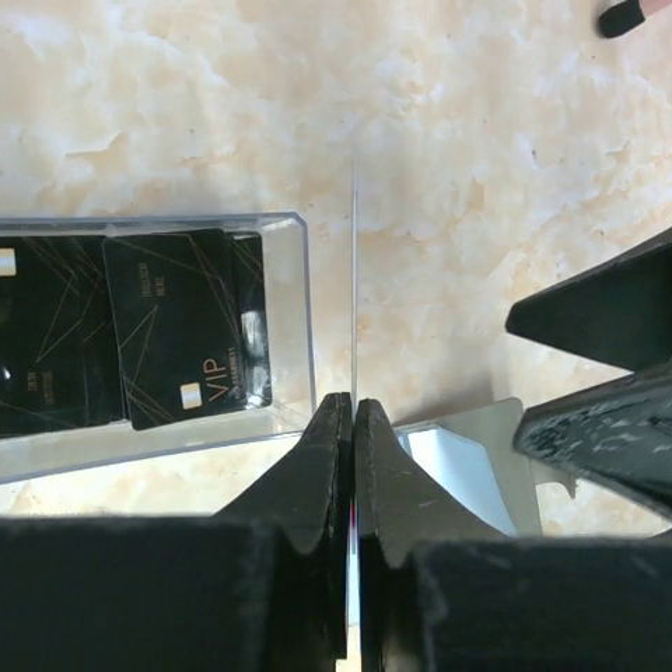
The thin dark credit card at (21, 307), left of the hand or right of it? Answer: left
If the hand keeps moving straight where it points, how far until the fingertips are level with the thin dark credit card at (21, 307)? Answer: roughly 92 millimetres
